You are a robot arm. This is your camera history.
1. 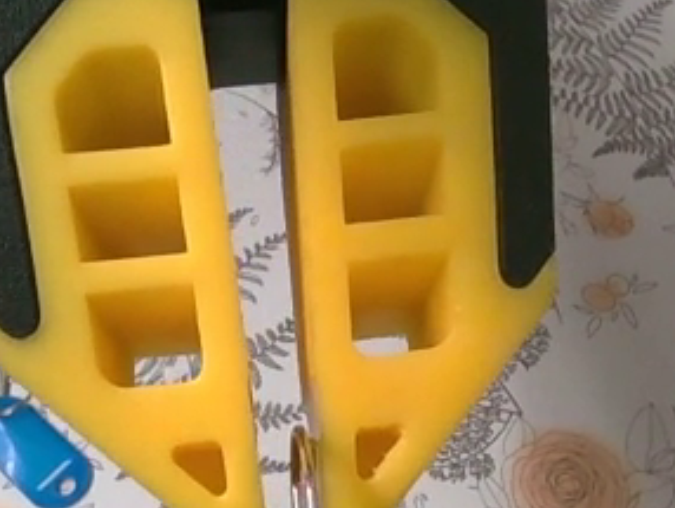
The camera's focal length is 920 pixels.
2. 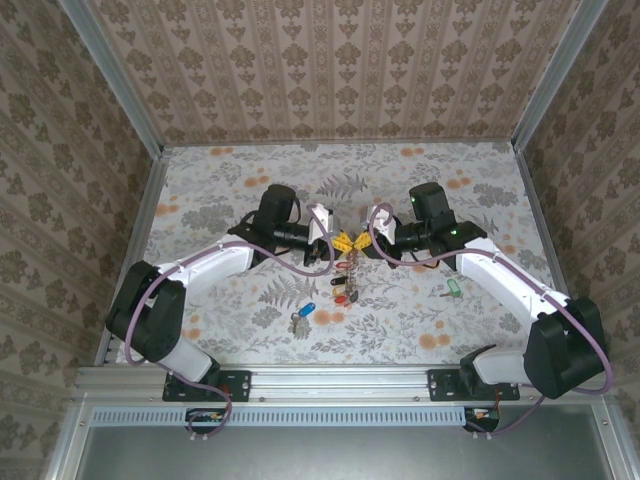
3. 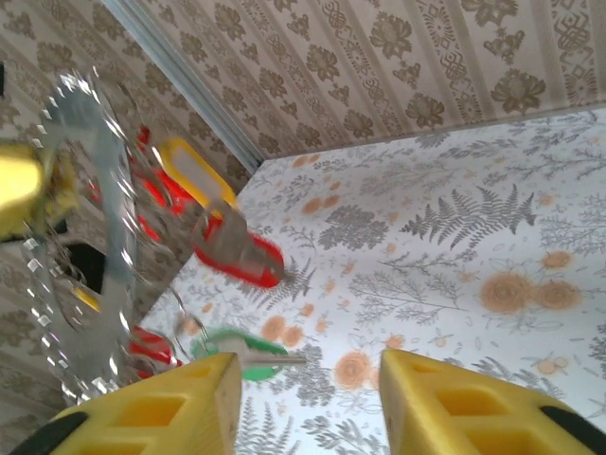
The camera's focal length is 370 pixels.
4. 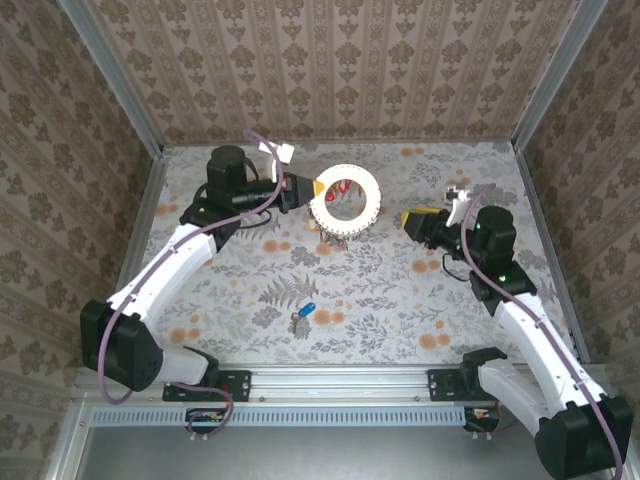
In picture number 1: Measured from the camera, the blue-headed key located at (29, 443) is 300 millimeters away.
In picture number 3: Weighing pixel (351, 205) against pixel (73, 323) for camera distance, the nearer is pixel (73, 323).
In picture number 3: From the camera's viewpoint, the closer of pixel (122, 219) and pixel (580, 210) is pixel (122, 219).
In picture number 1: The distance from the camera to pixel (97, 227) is 98 millimeters.
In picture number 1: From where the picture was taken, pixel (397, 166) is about 98 millimeters away.
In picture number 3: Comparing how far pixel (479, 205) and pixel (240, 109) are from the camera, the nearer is pixel (479, 205).
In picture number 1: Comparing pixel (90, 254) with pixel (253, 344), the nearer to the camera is pixel (90, 254).
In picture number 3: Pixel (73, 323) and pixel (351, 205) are 464 millimeters apart.
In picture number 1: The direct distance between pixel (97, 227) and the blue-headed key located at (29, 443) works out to 225 millimeters.
